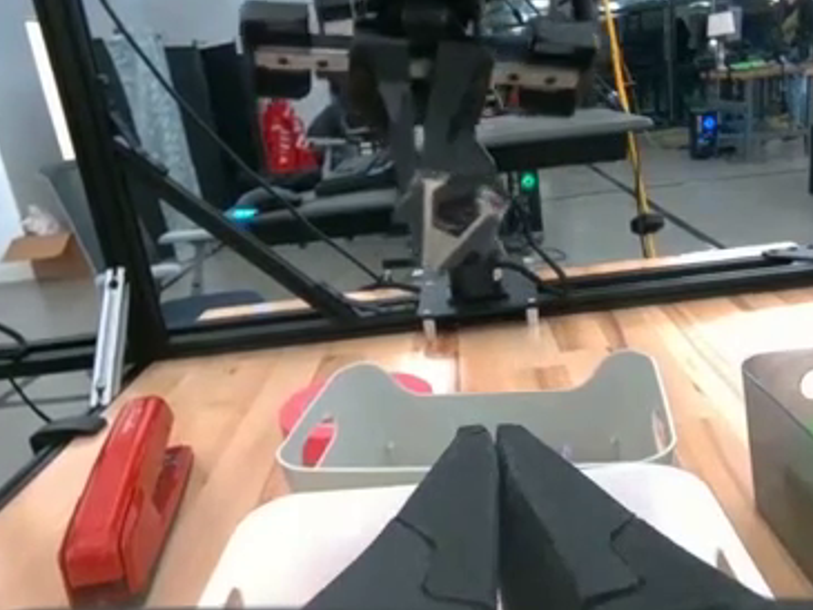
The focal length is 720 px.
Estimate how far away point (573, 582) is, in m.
0.065
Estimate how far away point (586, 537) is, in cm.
7.0
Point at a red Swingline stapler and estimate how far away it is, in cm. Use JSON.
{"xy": [128, 506], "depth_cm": 41.1}
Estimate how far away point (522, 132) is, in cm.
121.3
